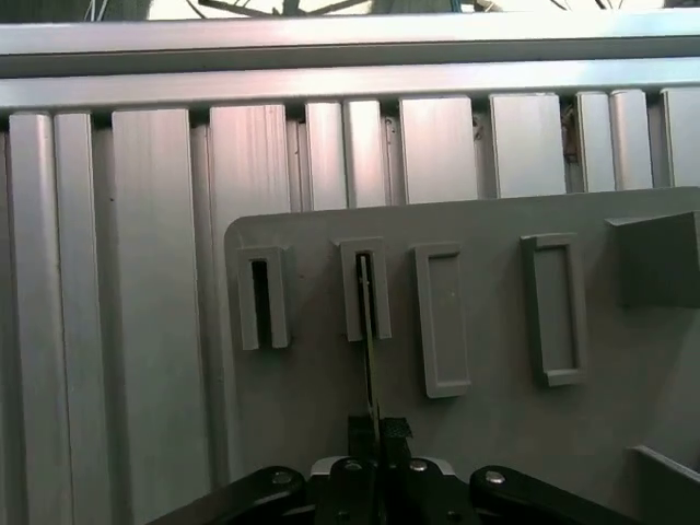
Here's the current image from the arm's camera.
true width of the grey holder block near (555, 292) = 0.022 m.
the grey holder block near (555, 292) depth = 0.169 m.
